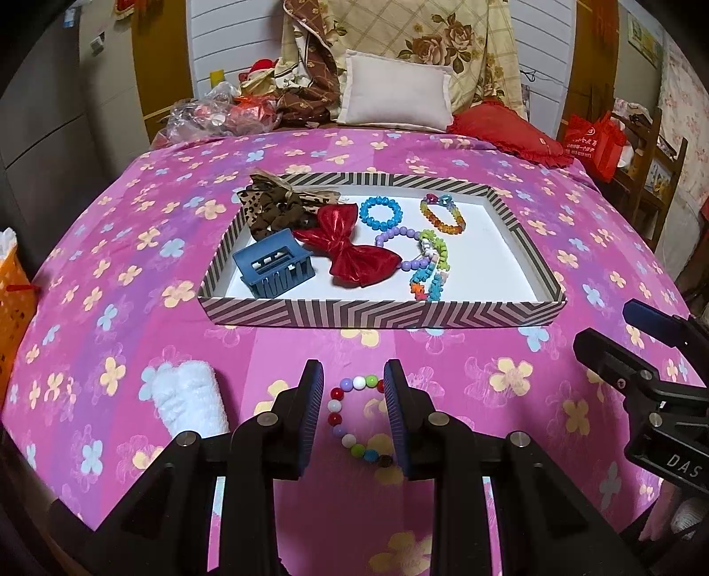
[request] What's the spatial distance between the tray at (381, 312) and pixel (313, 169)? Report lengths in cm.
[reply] approx. 32.4 centimeters
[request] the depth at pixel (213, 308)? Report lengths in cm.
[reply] approx. 20.4 centimeters
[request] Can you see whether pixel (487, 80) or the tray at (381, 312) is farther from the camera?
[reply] pixel (487, 80)
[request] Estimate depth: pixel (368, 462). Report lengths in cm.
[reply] approx. 15.7 centimeters
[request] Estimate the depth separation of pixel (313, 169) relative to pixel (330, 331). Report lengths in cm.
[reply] approx. 19.3 centimeters
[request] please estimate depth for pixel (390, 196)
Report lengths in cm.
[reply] approx. 36.8 centimeters
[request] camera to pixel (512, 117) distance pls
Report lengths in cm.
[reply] approx. 65.0 centimeters
